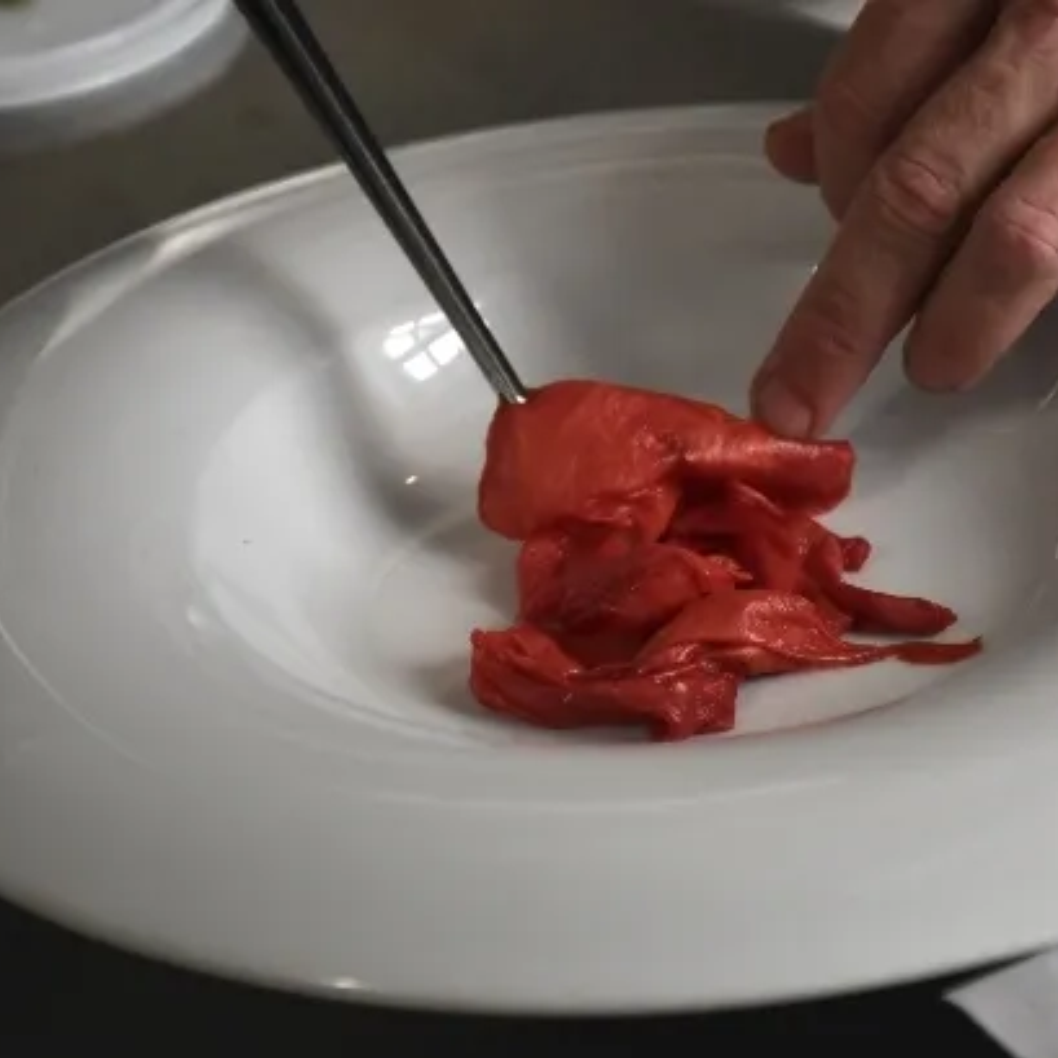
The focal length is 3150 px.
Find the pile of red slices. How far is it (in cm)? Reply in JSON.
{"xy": [673, 562], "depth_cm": 59.8}
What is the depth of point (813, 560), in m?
0.61
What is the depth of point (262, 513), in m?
0.62
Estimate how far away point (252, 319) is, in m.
0.65
